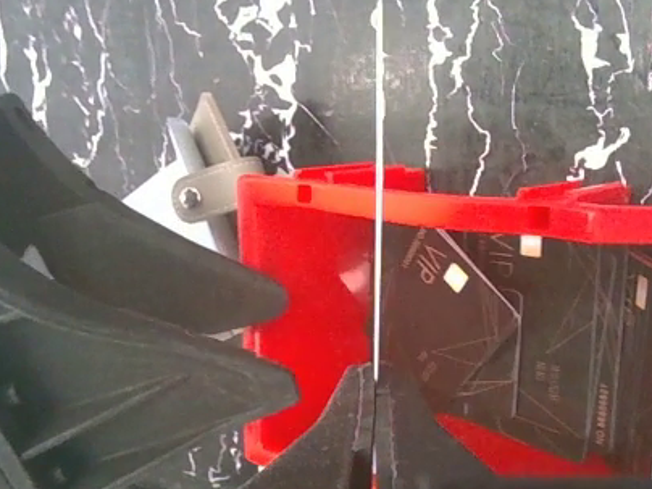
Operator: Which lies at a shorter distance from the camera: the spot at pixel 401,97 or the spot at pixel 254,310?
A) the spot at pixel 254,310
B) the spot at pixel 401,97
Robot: A) the spot at pixel 254,310
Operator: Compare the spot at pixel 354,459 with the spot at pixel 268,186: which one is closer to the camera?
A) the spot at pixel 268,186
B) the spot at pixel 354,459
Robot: B) the spot at pixel 354,459
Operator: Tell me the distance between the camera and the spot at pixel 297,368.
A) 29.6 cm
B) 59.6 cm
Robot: A) 29.6 cm
